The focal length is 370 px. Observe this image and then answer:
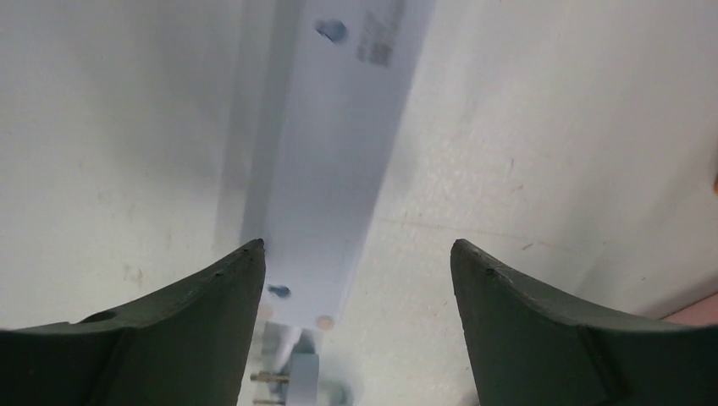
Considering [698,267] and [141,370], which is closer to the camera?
[141,370]

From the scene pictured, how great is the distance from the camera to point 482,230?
0.19m

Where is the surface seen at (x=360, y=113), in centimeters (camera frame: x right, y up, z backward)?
(-0.1, 3.2, -13.1)

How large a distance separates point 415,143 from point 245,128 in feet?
0.25

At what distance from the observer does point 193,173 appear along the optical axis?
16.3 cm

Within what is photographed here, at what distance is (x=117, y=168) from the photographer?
0.16 metres

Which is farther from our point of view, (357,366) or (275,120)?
(357,366)

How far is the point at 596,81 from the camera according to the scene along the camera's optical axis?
0.16 meters

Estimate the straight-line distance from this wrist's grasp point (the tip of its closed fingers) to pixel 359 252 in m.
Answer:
0.008

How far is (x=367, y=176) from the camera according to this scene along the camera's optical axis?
0.465ft

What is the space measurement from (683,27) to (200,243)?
0.24m

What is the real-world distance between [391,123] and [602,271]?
0.17 metres

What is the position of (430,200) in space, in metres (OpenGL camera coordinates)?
(0.034, 0.001, -0.181)

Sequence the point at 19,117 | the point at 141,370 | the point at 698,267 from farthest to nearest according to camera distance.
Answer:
the point at 698,267 > the point at 19,117 > the point at 141,370

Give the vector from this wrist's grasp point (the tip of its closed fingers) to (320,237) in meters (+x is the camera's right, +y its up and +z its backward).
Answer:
(-0.015, 0.005, -0.001)

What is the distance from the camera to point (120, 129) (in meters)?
0.15

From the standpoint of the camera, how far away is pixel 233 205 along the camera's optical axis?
17.2 cm

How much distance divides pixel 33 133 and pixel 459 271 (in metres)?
0.18

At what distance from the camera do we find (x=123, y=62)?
0.14m

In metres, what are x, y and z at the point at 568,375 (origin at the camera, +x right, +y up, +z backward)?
(0.038, -0.032, -0.066)

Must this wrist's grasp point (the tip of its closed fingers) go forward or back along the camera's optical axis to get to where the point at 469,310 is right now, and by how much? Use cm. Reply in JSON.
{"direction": "back", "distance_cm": 2.4}

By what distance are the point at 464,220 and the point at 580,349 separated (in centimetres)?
12.8

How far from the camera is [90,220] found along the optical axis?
168 millimetres

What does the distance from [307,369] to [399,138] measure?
13.7 centimetres

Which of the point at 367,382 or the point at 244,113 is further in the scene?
the point at 367,382

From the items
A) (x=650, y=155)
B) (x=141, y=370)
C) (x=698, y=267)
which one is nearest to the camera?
(x=141, y=370)

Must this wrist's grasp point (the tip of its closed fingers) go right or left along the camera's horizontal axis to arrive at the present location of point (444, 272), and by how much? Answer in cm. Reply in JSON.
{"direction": "right", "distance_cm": 4.8}
